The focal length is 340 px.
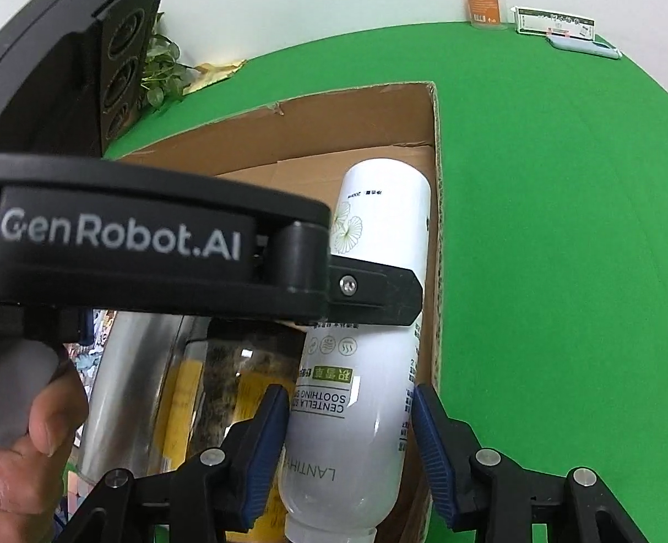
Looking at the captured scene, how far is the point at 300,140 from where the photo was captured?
0.332 m

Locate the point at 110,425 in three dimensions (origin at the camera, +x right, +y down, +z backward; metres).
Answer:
(-0.147, 0.096, -0.167)

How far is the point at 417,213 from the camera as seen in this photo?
5.01 inches

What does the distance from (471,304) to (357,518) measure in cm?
17.6

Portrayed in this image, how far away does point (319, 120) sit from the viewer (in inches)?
12.08

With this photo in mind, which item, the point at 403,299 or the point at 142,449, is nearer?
the point at 403,299

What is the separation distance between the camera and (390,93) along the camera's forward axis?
268mm

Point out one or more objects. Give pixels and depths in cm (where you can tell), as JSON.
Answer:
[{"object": "orange jar", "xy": [486, 6]}, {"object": "potted plant", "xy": [163, 70], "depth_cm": 71.6}, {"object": "yellow-labelled jar", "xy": [234, 400], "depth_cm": 14.6}, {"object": "green table", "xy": [598, 251], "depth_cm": 21.6}, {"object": "white card", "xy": [554, 23]}]

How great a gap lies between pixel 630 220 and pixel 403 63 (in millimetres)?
428

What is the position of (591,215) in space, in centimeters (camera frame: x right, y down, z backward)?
(22.7, -5.6, -23.6)

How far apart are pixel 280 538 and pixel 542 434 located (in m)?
0.165

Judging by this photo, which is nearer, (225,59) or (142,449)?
(142,449)

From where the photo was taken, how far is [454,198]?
28.6 centimetres

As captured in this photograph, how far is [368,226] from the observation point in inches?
4.76

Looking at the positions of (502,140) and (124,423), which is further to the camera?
(502,140)

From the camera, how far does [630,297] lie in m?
0.186

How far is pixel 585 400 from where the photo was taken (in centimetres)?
16.4

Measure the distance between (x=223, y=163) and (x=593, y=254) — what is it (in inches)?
15.41
